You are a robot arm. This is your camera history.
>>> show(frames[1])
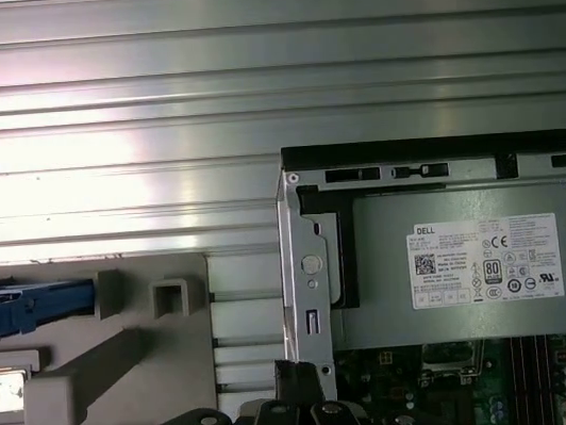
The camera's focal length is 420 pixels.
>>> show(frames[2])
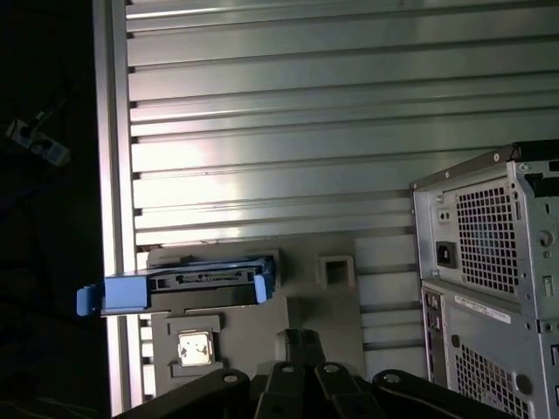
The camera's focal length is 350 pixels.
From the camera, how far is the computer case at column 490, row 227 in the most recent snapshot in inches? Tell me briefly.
It's about 10.1 inches away.
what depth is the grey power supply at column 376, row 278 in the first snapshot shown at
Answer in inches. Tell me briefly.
8.4 inches, roughly.
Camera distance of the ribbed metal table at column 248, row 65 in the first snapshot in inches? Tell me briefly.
15.0 inches.
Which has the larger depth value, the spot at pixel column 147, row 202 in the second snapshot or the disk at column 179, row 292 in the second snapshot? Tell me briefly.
That's the spot at pixel column 147, row 202 in the second snapshot.
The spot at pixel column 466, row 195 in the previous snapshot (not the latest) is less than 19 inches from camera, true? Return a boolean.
true
